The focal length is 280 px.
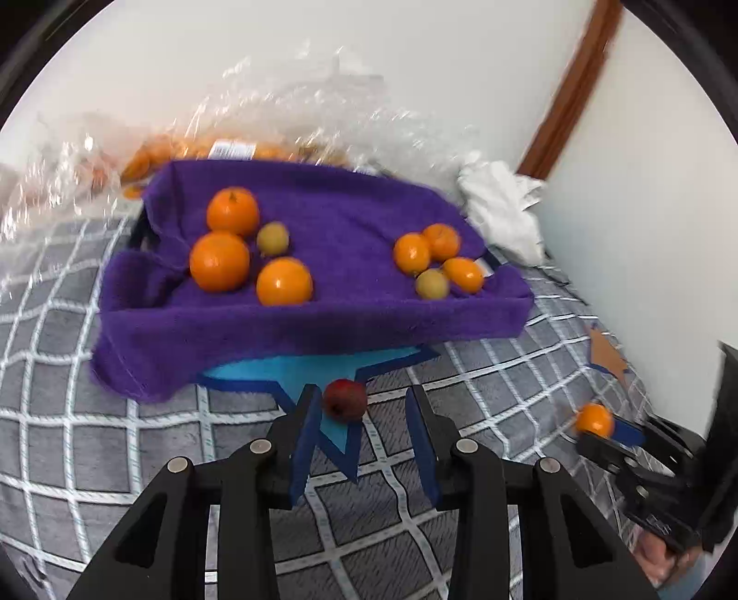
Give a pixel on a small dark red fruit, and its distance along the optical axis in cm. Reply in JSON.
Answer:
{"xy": [345, 399], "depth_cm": 13.6}

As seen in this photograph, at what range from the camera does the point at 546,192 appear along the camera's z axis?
542mm

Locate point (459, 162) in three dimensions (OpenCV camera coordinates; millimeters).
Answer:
(170, -279, 428)

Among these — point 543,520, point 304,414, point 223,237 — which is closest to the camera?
point 543,520

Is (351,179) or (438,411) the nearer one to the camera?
(438,411)

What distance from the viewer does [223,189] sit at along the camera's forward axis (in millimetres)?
230

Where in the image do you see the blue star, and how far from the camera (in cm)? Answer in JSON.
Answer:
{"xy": [332, 369], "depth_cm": 16.1}

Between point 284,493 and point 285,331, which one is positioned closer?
point 284,493

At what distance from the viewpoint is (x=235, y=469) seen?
6.1 centimetres

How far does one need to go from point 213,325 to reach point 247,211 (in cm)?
10.6

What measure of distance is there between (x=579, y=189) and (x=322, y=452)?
2.341 ft

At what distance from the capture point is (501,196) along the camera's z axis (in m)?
0.35

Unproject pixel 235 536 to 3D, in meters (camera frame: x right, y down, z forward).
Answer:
(-0.026, 0.044, 0.041)

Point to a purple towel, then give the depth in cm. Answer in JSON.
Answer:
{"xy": [314, 305], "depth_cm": 14.2}

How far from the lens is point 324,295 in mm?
193

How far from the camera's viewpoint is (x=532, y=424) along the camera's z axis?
181mm

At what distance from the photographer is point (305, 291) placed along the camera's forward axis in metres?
0.16

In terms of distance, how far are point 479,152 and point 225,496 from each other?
0.67 m

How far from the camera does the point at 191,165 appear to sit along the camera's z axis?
0.21 m

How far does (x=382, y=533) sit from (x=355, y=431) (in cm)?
5.7
